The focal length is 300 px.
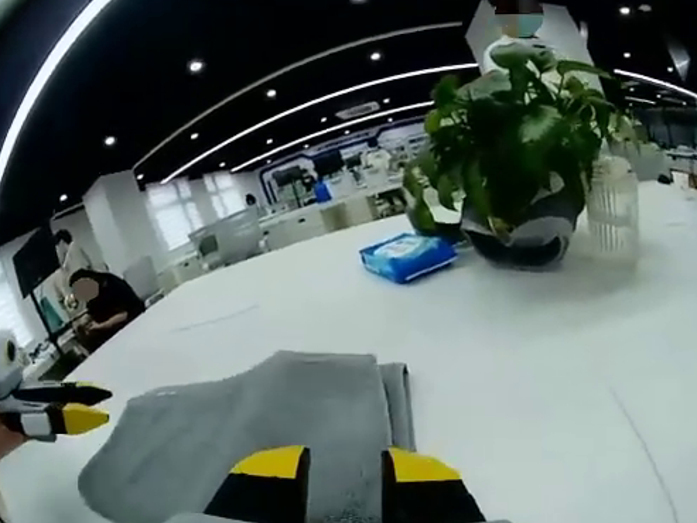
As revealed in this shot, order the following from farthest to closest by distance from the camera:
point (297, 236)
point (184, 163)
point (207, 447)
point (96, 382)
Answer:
point (184, 163) > point (297, 236) > point (96, 382) > point (207, 447)

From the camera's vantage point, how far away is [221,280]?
0.973 metres

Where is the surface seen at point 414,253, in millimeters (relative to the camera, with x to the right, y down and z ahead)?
(102, -13, 451)

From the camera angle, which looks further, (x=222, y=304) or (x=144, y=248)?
(x=144, y=248)

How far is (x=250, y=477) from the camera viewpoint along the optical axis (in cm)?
6.9

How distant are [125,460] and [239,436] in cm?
15.6

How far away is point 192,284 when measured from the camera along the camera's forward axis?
45.74 inches

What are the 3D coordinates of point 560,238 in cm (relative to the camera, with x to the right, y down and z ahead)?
(26.7, -4.1, 30.9)

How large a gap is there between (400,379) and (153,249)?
4.825m

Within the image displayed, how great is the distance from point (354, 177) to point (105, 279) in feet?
9.076

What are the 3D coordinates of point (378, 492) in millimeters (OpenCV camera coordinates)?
(18, 128, 129)

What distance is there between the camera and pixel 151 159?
412.4 cm

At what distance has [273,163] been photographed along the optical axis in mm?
5886

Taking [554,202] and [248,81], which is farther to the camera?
[248,81]

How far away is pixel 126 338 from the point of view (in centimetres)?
71.9

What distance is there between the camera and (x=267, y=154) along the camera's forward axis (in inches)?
228.48

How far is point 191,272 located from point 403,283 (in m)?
3.216

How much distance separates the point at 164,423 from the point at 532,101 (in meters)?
0.549

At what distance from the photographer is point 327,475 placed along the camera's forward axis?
147 mm

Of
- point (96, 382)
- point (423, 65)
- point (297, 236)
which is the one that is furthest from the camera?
point (423, 65)

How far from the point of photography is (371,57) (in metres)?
3.886

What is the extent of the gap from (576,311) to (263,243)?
94.39 inches

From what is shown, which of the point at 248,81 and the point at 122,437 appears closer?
the point at 122,437
